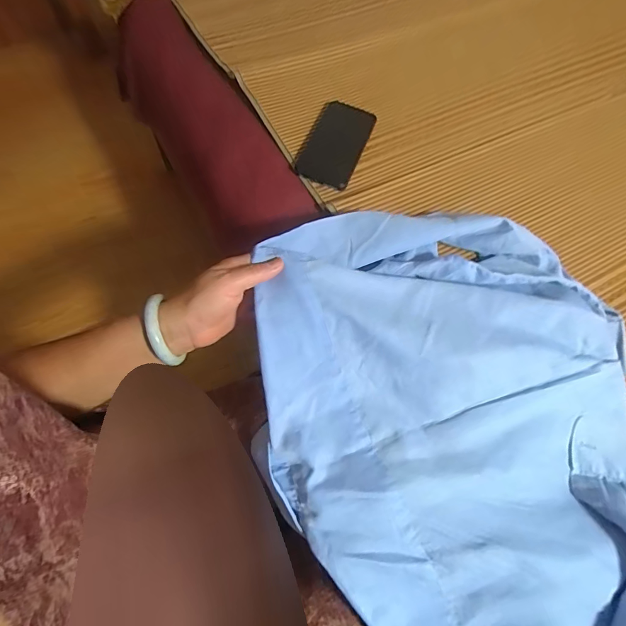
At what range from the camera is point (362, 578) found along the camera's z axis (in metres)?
0.369

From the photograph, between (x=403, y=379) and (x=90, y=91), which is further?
(x=90, y=91)

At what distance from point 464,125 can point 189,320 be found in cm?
53.7

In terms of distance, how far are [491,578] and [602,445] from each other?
0.632 ft

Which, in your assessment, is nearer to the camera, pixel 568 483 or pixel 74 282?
pixel 568 483

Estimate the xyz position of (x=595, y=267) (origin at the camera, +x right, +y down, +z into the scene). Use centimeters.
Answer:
(39.8, -6.4, 57.5)

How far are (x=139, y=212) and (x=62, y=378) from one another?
2.464 ft

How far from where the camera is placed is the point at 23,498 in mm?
238

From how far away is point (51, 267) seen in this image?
3.417 ft

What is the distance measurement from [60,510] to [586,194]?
75.4cm

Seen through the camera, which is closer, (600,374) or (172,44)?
(600,374)

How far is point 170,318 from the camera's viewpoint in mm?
390

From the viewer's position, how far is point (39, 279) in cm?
104.2

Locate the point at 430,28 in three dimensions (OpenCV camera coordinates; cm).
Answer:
(21.7, -52.4, 75.3)

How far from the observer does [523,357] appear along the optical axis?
17.37 inches

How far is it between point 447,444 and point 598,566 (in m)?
0.166

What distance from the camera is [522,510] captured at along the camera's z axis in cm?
40.5

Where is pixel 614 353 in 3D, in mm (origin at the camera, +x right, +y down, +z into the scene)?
(339, 45, 460)

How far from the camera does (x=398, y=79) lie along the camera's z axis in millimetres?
713

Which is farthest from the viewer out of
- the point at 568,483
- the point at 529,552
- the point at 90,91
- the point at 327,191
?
the point at 90,91

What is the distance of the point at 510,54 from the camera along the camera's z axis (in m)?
0.753

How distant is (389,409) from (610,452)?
0.805ft

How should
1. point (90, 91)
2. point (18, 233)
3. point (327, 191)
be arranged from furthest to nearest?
point (90, 91), point (18, 233), point (327, 191)
